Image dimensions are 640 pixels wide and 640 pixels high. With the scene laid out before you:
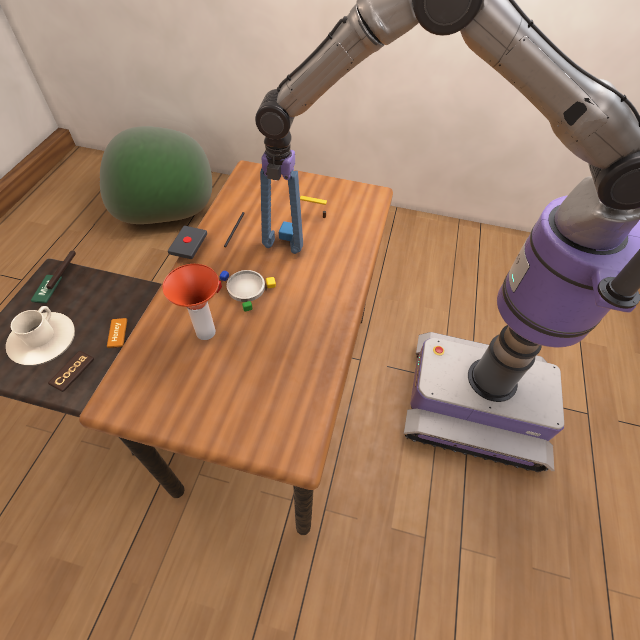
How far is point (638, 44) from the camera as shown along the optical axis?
6.006 ft

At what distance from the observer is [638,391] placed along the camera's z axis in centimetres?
205.4

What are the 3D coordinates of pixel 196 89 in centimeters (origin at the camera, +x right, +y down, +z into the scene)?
(-69.5, -129.7, 249.1)

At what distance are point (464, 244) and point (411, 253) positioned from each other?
333mm

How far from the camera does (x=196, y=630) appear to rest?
1470 mm

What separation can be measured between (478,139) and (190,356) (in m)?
1.94

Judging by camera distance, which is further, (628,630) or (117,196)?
(117,196)

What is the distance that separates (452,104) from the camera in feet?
7.23

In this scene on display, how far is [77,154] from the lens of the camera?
117.74 inches

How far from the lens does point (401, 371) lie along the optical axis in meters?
2.08

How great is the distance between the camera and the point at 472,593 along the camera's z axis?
1.56 m

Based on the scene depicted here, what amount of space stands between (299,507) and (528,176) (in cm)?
209.7

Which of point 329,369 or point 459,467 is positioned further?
point 459,467

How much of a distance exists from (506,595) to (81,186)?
308.0 centimetres

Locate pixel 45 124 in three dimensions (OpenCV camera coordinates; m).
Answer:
(-1.770, -1.260, 2.854)

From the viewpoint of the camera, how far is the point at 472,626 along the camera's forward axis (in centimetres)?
150.0

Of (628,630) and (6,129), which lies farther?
(6,129)

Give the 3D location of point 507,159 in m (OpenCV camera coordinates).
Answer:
(0.997, -0.854, 2.354)

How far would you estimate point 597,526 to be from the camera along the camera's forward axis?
66.95 inches

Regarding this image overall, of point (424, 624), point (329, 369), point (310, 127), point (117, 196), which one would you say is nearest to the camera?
point (329, 369)

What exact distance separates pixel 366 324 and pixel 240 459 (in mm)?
1328

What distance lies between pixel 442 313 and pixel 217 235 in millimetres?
1314

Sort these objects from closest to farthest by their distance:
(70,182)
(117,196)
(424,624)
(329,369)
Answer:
(329,369) → (424,624) → (117,196) → (70,182)
